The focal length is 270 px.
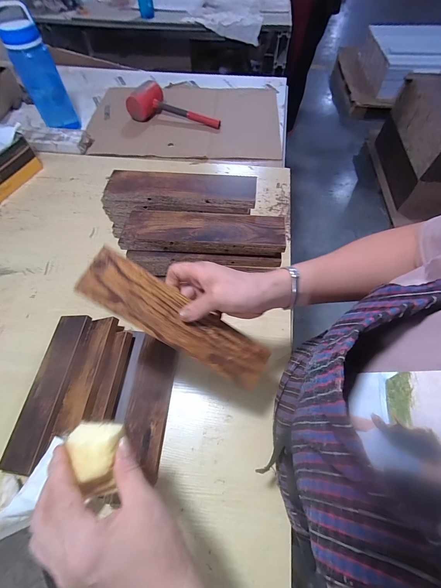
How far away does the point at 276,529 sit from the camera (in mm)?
357

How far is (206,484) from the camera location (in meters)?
0.384

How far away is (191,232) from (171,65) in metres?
2.271

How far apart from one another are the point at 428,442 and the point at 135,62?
8.471 ft

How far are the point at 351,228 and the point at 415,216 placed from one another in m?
0.367

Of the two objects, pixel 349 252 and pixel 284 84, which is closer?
pixel 349 252

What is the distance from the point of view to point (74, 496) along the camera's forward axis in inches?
7.93

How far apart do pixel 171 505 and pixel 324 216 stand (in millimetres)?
1948

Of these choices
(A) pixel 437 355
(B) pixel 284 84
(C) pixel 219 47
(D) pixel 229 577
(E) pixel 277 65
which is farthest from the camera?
(C) pixel 219 47

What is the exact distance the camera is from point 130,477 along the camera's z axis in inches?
8.79

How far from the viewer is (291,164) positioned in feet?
7.541

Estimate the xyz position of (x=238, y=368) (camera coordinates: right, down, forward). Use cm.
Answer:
(2.3, 9.6, 34.1)

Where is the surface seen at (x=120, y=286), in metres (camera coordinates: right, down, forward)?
(-0.112, -0.009, 0.298)

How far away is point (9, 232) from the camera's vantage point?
644 mm

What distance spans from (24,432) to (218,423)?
0.297 meters

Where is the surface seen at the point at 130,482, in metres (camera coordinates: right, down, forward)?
(-0.074, 0.157, 0.220)

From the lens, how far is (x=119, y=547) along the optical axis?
18.7 cm

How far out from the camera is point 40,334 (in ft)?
1.659

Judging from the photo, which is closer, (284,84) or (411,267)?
(411,267)

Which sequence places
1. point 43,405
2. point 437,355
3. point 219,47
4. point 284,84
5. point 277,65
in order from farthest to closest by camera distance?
point 219,47, point 277,65, point 284,84, point 43,405, point 437,355

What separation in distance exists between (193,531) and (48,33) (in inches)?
97.10

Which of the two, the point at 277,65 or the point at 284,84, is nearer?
the point at 284,84

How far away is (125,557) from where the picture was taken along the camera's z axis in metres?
0.184
